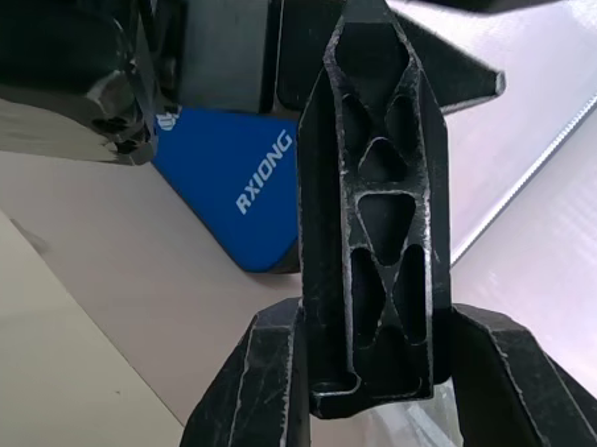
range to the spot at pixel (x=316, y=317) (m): 0.095
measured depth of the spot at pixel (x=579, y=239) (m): 0.694
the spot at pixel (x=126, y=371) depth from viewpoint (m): 0.348
